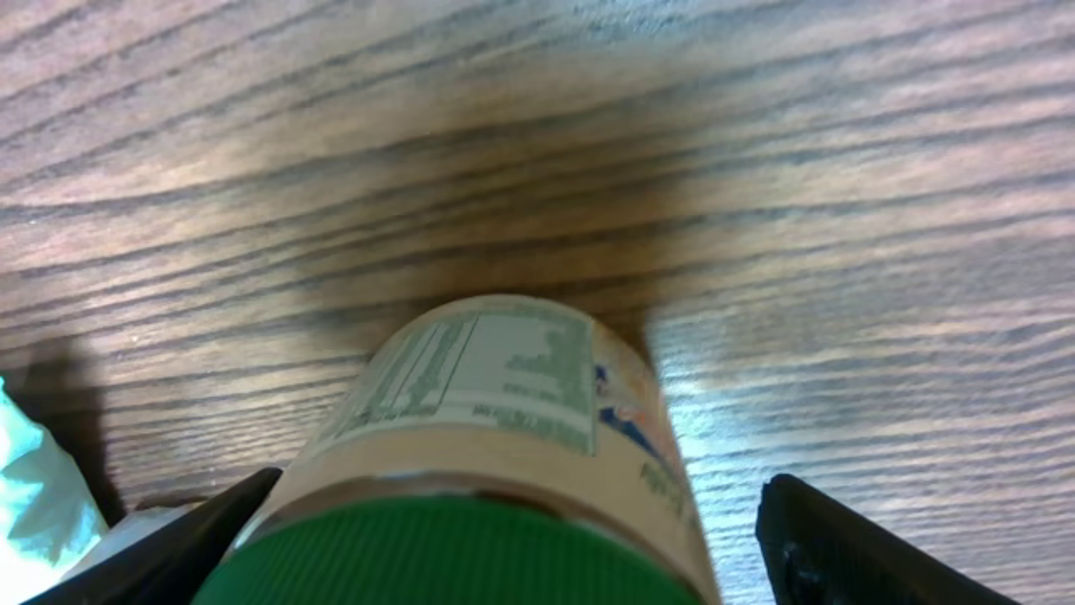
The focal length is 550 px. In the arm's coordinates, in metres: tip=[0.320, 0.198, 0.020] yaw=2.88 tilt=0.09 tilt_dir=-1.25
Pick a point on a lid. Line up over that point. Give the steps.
Lid: at (445, 548)
Where the gripper would land: (538, 414)
Error right in the picture ≈ -0.006 m
Error up in the picture ≈ 0.023 m (measured parallel to the ground, though from here the point appears below the landing spot)
Picture right, in the arm's axes = (cos(yaw), sin(yaw)) = (cos(2.88), sin(2.88)) = (-0.966, 0.259)
Picture up, in the arm's axes = (-sin(yaw), cos(yaw)) = (-0.259, -0.966)
Move = error right × picture right + error up × picture up = -0.006 × (-0.966, 0.259) + 0.023 × (-0.259, -0.966) = (0.000, -0.024) m
New position = tip + move = (0.320, 0.198) + (0.000, -0.024) = (0.320, 0.174) m
Distance to move = √(0.000² + (-0.024)²) = 0.024 m
Lined up already (within 0.02 m)? 0.024 ≥ 0.02, so no
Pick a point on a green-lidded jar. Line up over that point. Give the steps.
Green-lidded jar: at (482, 486)
Where the gripper would land: (538, 414)
Error right in the picture ≈ -0.004 m
Error up in the picture ≈ 0.025 m (measured parallel to the ground, though from here the point appears below the landing spot)
Picture right, in the arm's axes = (cos(yaw), sin(yaw)) = (cos(2.88), sin(2.88)) = (-0.966, 0.259)
Picture up, in the arm's axes = (-sin(yaw), cos(yaw)) = (-0.259, -0.966)
Move = error right × picture right + error up × picture up = -0.004 × (-0.966, 0.259) + 0.025 × (-0.259, -0.966) = (-0.003, -0.025) m
New position = tip + move = (0.320, 0.198) + (-0.003, -0.025) = (0.317, 0.173) m
Distance to move = √((-0.003)² + (-0.025)²) = 0.025 m
Lined up already (within 0.02 m)? 0.025 ≥ 0.02, so no
